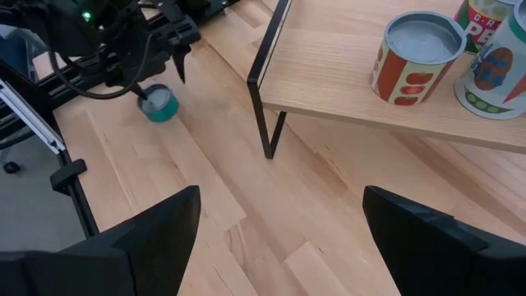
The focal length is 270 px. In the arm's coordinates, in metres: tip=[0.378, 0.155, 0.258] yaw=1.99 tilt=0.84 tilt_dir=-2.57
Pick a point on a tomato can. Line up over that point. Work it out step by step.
Tomato can: pixel (481, 16)
Where the gripper would land: (304, 255)
Gap right in the picture ~ 0.185 m
Gap up in the picture ~ 0.194 m
Picture right, in the arm's axes = (cos(yaw), sin(yaw)) = (cos(1.99), sin(1.99)) = (-0.407, 0.913)
Picture up, in the arm's axes = (-sin(yaw), cos(yaw)) = (-0.913, -0.407)
Move = gap right * picture right + gap up * picture up = 0.185 * (-0.407, 0.913) + 0.194 * (-0.913, -0.407) = (-0.252, 0.090) m
Goal = tip + move = (0.378, 0.155) + (-0.252, 0.090) = (0.126, 0.245) m
Length of the move = sqrt((-0.252)**2 + 0.090**2) = 0.268 m
Lined up before moving (within 0.02 m)? 0.268 >= 0.02, so no
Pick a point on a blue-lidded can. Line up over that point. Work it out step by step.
Blue-lidded can: pixel (159, 107)
Where the gripper would land: (304, 255)
Gap right in the picture ~ -0.227 m
Gap up in the picture ~ 0.237 m
Picture right, in the arm's axes = (cos(yaw), sin(yaw)) = (cos(1.99), sin(1.99)) = (-0.407, 0.913)
Picture up, in the arm's axes = (-sin(yaw), cos(yaw)) = (-0.913, -0.407)
Move = gap right * picture right + gap up * picture up = -0.227 * (-0.407, 0.913) + 0.237 * (-0.913, -0.407) = (-0.124, -0.304) m
Goal = tip + move = (0.378, 0.155) + (-0.124, -0.304) = (0.254, -0.149) m
Length of the move = sqrt((-0.124)**2 + (-0.304)**2) = 0.328 m
Lined up before moving (within 0.02 m)? 0.328 >= 0.02, so no
